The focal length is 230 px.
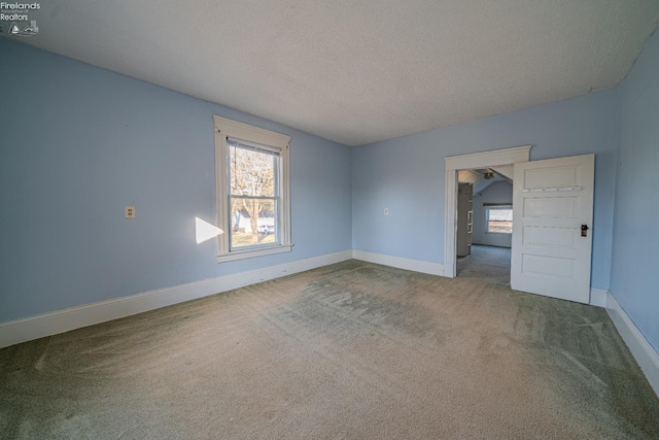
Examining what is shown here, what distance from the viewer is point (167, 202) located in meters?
2.84

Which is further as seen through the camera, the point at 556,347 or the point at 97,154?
the point at 97,154

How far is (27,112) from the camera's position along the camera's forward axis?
2.07 metres

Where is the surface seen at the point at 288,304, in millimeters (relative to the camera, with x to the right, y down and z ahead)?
(-518, 1075, 2922)

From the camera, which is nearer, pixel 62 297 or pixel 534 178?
pixel 62 297

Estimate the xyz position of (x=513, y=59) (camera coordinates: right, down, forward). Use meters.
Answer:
(1.76, -1.54, 2.20)

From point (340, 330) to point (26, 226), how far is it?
3.06 meters

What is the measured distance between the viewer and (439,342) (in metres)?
2.10

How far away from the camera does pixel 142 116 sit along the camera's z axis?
2.65 metres

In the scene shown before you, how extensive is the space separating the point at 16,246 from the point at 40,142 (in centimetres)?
97

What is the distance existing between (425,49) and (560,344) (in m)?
2.91

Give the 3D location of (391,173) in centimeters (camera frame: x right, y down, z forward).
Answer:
(129, -96, 477)

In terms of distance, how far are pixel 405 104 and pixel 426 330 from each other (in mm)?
2849

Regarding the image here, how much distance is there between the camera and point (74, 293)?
2301mm

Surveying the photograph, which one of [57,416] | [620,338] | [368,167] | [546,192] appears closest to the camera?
[57,416]

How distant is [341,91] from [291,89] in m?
0.60

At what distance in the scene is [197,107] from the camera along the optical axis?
10.0ft

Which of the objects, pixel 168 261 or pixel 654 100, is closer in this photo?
pixel 654 100

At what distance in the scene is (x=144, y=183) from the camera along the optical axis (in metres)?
2.67

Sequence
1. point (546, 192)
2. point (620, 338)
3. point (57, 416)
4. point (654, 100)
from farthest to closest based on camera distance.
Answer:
point (546, 192), point (620, 338), point (654, 100), point (57, 416)

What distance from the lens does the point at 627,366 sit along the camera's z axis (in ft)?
5.77

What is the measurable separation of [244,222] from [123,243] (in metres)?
1.47

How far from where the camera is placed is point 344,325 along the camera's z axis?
2.41 meters
